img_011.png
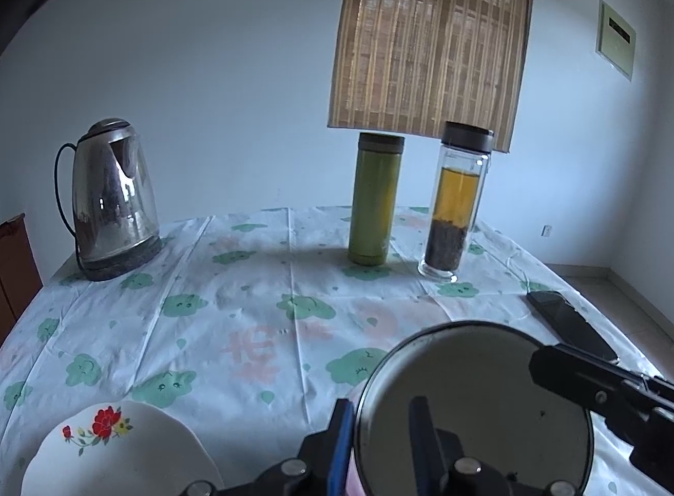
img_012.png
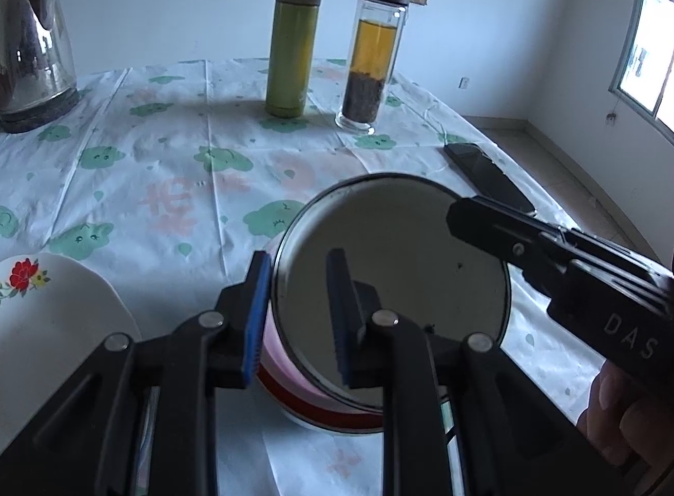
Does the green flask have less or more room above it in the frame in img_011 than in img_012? more
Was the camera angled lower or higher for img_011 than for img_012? higher
